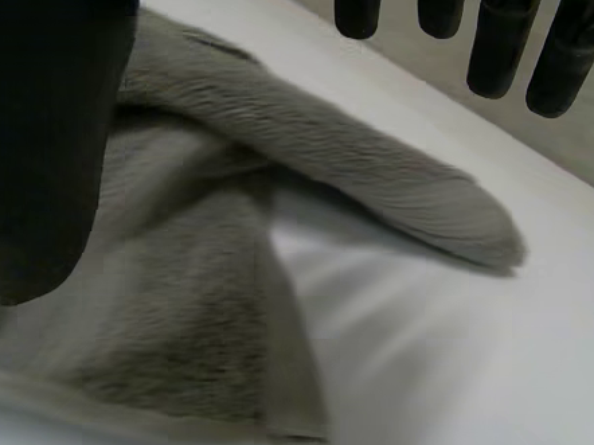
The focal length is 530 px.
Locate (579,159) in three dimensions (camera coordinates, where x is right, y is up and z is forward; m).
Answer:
(0.342, 0.076, 0.616)

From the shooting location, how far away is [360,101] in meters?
0.54

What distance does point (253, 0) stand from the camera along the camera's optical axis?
29.21 inches

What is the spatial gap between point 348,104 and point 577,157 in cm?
30.9

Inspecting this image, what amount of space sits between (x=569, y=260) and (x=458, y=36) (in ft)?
1.29

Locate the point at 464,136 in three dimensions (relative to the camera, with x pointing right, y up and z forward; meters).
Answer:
(0.186, 0.095, 0.576)

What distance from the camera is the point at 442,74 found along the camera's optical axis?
70.4 centimetres

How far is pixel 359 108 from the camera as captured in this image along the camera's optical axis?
0.52 meters

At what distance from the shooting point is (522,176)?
1.749 ft

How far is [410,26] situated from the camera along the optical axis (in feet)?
2.35

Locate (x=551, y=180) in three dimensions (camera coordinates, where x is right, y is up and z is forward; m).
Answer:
(0.282, 0.046, 0.567)

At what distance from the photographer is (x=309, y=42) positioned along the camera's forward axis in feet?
2.17

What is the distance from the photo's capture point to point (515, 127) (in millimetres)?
656

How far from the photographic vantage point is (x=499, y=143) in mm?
610
